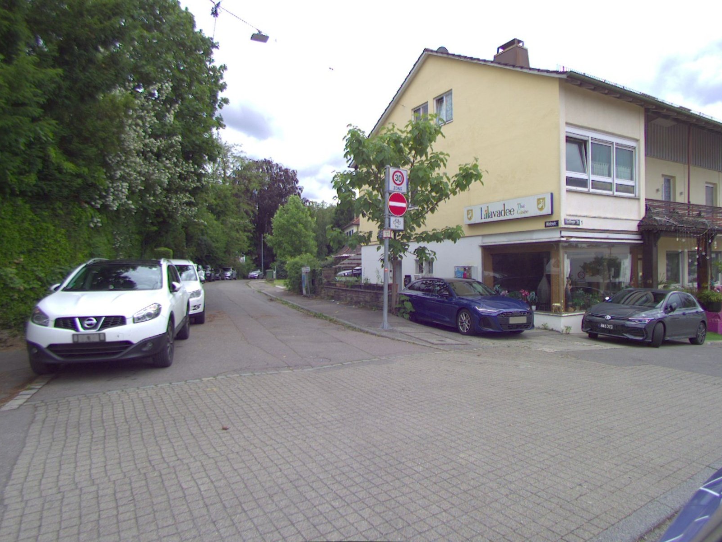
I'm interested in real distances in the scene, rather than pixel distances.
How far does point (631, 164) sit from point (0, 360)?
58.1 feet

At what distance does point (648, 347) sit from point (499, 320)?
131 inches

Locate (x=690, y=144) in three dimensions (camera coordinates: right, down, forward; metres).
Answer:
(14.31, -5.29, 19.61)

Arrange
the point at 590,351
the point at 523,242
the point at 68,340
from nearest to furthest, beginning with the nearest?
the point at 68,340
the point at 590,351
the point at 523,242

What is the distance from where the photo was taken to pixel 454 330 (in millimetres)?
12340

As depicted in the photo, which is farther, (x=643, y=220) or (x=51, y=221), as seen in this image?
(x=643, y=220)

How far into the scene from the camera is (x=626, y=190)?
1471cm

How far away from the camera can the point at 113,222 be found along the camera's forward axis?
468 inches

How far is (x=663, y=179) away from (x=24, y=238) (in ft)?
70.7

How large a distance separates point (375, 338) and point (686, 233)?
13.0 meters

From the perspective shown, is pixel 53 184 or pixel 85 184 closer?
pixel 53 184

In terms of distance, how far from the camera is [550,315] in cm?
1335

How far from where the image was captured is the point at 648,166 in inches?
704

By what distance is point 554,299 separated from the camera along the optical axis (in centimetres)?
1343

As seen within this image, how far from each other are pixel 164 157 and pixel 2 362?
7.43 meters

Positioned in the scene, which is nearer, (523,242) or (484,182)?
(523,242)

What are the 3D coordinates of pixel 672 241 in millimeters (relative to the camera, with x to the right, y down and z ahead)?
(13010, -1187, 18877)

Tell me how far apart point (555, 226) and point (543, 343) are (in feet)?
13.7

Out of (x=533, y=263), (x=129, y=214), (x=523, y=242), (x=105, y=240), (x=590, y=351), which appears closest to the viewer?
(x=590, y=351)

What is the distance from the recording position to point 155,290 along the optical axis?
265 inches

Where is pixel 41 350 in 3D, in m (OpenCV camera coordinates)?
(-4.06, 0.97, 5.65)

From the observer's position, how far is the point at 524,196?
13774 mm

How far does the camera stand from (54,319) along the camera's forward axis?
5710 mm
